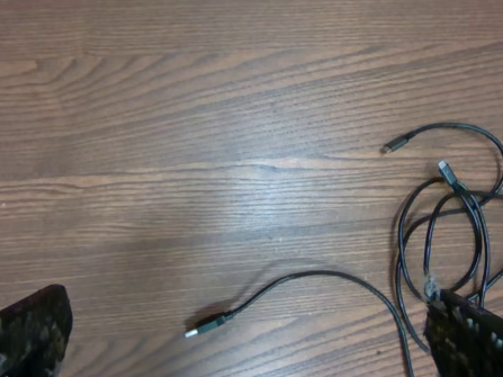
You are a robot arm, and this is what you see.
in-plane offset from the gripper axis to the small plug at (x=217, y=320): Left 3 cm, then down 21 cm.
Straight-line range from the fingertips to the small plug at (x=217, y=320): 28 cm.
